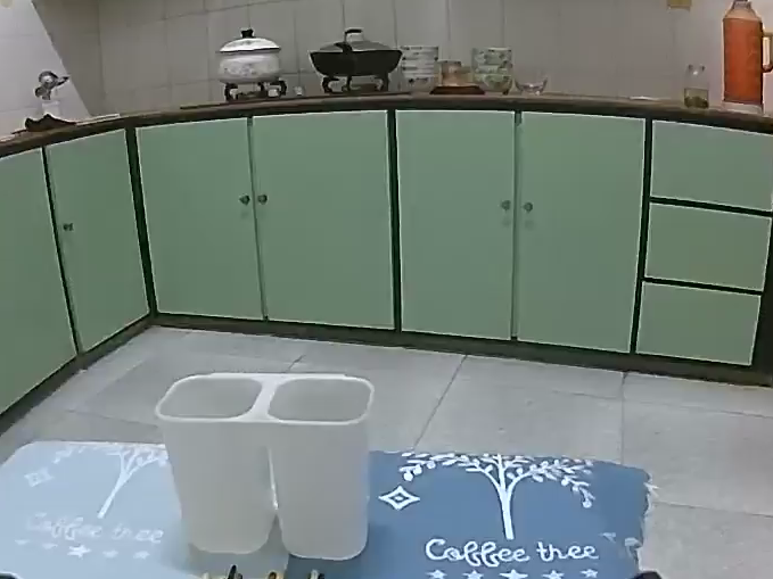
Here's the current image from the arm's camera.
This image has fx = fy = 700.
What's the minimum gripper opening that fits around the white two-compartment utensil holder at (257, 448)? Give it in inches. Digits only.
5.6
